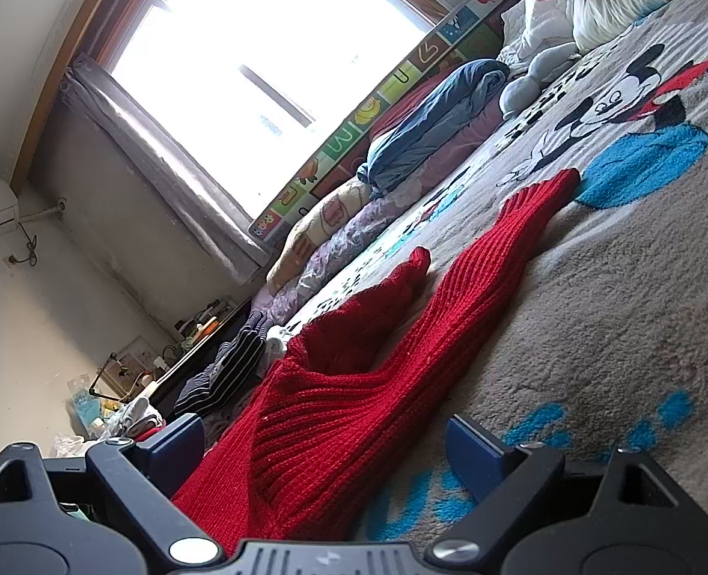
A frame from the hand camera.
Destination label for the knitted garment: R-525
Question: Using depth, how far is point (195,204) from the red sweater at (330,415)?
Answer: Straight line: 6.3 ft.

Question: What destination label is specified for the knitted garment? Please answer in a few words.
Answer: Label R-525

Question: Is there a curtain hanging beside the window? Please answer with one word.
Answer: Yes

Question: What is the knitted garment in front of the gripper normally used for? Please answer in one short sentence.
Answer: It is normally worn to keep the body warm.

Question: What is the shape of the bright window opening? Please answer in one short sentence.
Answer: The window opening is rectangular.

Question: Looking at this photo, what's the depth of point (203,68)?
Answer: 6.2 ft, roughly.

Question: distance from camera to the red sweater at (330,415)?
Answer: I'd say 0.7 ft.

